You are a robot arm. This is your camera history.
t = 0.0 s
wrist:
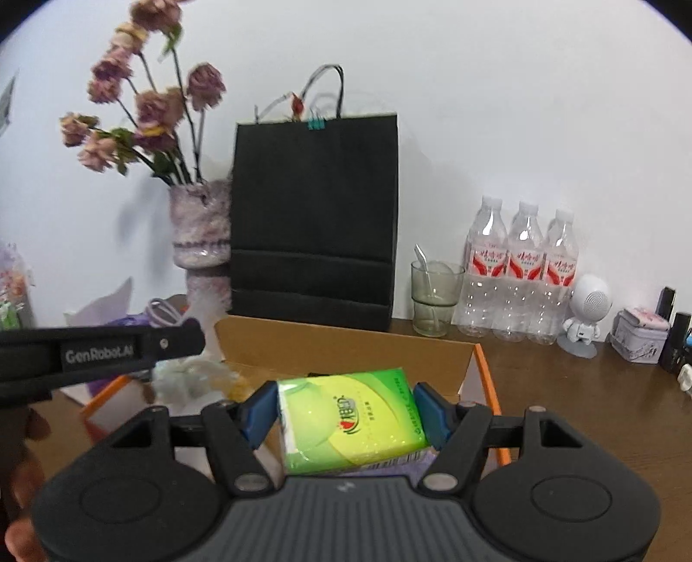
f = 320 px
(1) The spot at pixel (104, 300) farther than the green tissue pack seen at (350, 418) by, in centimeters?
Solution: 17.9 cm
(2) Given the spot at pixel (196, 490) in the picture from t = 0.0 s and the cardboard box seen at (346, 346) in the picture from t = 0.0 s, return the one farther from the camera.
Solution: The cardboard box seen at (346, 346) in the picture from t = 0.0 s
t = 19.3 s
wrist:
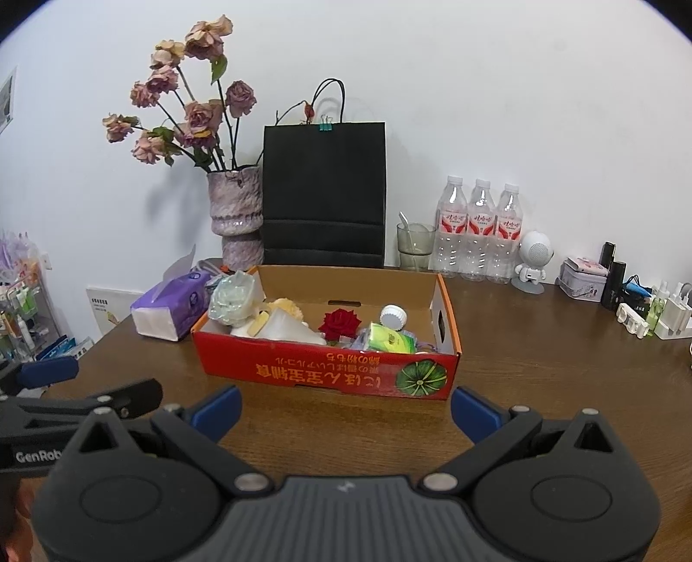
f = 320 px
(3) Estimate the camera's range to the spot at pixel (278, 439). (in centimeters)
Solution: 32.3 cm
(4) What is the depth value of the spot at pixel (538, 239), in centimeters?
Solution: 59.9 cm
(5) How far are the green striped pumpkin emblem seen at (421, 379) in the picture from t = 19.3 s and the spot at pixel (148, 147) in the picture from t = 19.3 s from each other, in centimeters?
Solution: 63.7 cm
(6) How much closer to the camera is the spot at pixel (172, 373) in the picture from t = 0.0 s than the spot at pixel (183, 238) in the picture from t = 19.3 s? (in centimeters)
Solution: 62.1 cm
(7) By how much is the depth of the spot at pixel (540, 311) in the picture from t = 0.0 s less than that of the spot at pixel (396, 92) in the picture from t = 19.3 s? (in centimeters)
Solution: 10.7 cm
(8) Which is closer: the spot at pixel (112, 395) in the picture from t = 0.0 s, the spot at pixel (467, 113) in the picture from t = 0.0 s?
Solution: The spot at pixel (112, 395) in the picture from t = 0.0 s
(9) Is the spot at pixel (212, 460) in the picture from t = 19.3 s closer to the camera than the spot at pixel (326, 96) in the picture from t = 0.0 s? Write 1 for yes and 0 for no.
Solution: 1
